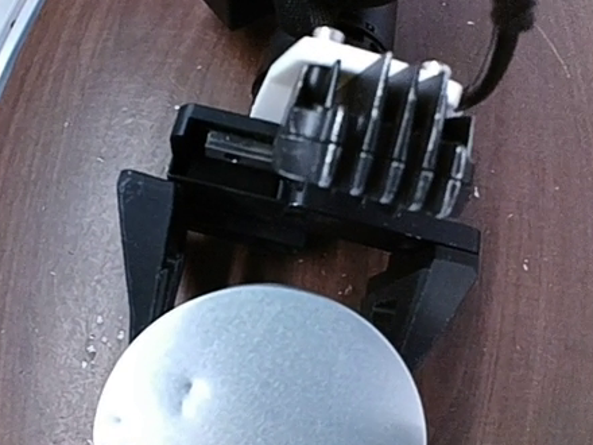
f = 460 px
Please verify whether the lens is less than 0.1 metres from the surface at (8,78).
no
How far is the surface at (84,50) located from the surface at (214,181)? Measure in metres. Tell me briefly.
The Euclidean distance from the surface at (84,50) to the surface at (214,181) measures 0.162 metres.
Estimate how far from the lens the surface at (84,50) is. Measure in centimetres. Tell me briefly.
The surface at (84,50) appears at a camera distance of 24.5 centimetres.
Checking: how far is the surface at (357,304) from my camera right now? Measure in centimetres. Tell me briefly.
Looking through the camera, the surface at (357,304) is about 21.1 centimetres away.
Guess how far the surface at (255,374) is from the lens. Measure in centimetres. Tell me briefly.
Measured from the camera, the surface at (255,374) is 10.3 centimetres away.
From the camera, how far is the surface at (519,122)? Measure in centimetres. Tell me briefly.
The camera is separated from the surface at (519,122) by 24.9 centimetres.
